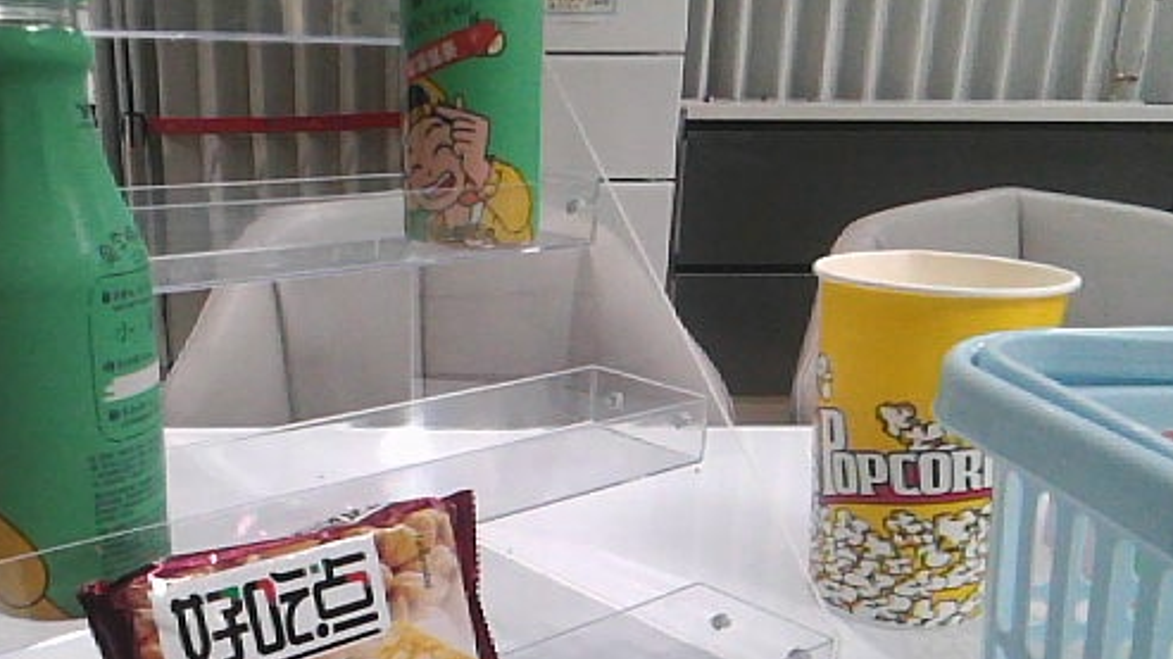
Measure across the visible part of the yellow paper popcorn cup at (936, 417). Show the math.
Actual span ≈ 19.7 cm
Opposite edges: (923, 624), (948, 253)
Span in pixels = √((948 − 923)² + (624 − 253)²) = 372 px
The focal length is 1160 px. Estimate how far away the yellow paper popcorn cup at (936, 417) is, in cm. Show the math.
Distance from the camera = focal length × actual span / span in pixels = 1160 × 19.7 / 372 = 61.4 cm
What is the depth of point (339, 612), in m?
0.380
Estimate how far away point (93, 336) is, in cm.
35.3
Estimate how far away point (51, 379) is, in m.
0.352
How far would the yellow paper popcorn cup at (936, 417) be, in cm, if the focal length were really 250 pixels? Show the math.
Distance from the camera = focal length × actual span / span in pixels = 250 × 19.7 / 372 = 13.2 cm
